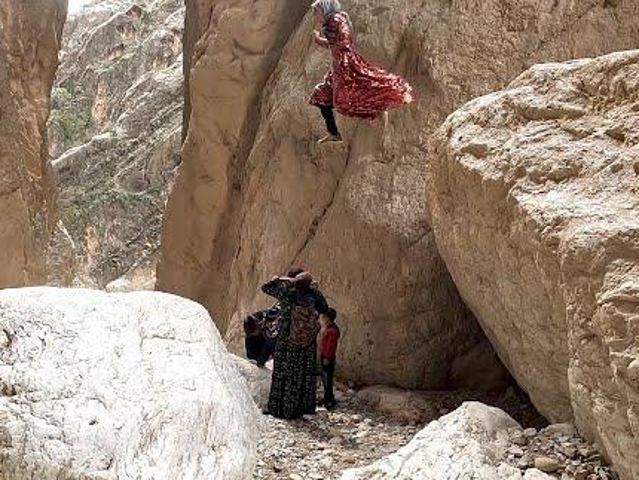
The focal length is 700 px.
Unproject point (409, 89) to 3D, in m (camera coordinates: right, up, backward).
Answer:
(0.89, 1.48, -6.83)

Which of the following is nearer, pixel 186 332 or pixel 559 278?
pixel 559 278

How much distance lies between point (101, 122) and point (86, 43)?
4.24 meters

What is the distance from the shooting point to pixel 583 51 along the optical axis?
23.5 ft

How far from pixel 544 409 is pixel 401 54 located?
14.6 feet

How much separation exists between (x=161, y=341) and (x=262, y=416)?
1.26 meters

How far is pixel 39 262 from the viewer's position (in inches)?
461

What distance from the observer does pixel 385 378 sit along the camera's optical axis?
7121mm

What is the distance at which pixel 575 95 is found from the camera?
452 centimetres

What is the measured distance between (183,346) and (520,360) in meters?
2.45

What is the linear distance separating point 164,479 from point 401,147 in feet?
14.8

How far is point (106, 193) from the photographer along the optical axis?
25414 mm

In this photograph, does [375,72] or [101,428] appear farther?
[375,72]

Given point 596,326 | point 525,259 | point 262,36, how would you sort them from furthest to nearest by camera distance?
point 262,36, point 525,259, point 596,326

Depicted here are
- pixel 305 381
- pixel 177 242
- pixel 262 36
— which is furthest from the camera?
pixel 177 242

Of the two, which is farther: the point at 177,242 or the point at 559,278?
the point at 177,242

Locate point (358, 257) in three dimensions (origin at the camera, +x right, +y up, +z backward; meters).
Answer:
(0.42, -0.19, -7.46)

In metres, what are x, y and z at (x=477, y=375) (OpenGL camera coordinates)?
(1.58, -1.35, -6.88)

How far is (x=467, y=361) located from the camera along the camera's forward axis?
6.94 metres

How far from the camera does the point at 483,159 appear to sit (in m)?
4.91

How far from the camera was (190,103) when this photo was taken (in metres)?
12.9

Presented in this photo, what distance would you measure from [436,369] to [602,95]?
3527mm

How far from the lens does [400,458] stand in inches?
153
